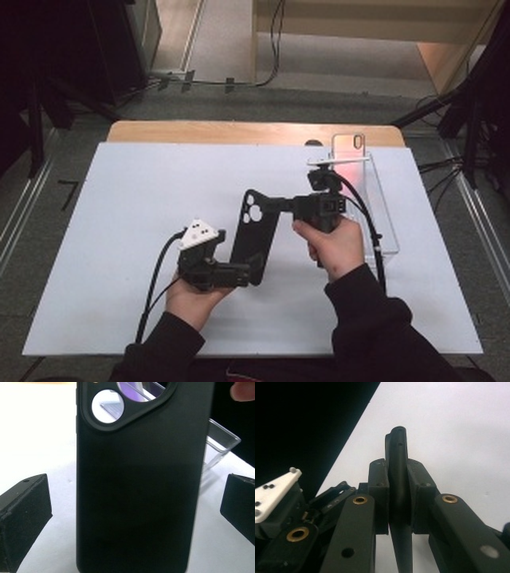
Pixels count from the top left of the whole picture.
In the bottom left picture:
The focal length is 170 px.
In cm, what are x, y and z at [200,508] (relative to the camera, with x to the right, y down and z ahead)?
(10.7, 4.5, 26.1)

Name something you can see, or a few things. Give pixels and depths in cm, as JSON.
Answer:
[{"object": "case", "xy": [139, 490], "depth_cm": 10.0}]

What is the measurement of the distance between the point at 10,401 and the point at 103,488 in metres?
0.280

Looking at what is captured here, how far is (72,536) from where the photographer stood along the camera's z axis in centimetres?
16.4

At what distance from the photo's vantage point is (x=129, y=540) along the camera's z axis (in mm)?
105

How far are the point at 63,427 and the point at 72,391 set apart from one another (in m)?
0.144

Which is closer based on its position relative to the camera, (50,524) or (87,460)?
(87,460)

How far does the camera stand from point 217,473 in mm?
348

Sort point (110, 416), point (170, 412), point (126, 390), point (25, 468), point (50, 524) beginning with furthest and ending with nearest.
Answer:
1. point (110, 416)
2. point (126, 390)
3. point (25, 468)
4. point (50, 524)
5. point (170, 412)

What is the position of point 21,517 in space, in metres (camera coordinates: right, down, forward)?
(-0.042, 0.016, 0.065)

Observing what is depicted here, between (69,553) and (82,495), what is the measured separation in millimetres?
85

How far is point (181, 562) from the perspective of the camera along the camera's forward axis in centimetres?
11.2

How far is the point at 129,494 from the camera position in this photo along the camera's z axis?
0.327 ft

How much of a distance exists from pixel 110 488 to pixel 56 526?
9.9cm

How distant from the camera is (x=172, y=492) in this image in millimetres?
103

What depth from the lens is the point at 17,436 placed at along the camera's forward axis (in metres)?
0.225

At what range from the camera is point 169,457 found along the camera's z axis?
0.323 feet

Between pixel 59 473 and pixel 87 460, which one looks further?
pixel 59 473
